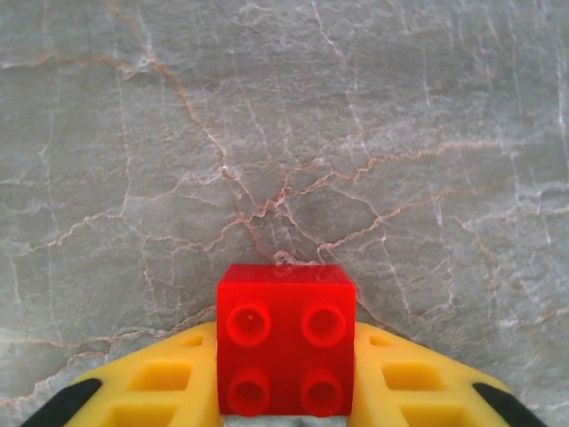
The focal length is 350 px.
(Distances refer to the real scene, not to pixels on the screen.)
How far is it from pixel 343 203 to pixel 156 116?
5.6 cm

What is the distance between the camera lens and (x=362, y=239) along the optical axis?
0.098 m

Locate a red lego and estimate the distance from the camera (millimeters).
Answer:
(286,342), 72 millimeters

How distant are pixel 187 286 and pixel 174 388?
0.105ft

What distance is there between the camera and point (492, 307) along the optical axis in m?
0.099

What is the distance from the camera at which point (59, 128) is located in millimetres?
95

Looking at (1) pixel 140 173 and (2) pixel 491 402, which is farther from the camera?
(1) pixel 140 173

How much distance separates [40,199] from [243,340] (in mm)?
71

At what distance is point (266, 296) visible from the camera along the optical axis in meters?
0.072

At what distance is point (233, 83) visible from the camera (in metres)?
0.095

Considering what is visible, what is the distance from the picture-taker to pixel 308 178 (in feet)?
0.317

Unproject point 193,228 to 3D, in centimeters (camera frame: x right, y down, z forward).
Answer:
(-2.4, 0.4, 9.7)

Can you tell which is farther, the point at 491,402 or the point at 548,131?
the point at 548,131

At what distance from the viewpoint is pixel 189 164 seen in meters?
0.096

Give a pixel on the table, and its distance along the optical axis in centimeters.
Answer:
(267, 133), 9.6 centimeters

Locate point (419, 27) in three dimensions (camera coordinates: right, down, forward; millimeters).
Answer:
(38, -51, 94)

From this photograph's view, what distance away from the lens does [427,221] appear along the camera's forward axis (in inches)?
3.84

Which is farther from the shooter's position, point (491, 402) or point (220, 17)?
point (220, 17)

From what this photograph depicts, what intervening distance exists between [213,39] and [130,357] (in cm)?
8.1
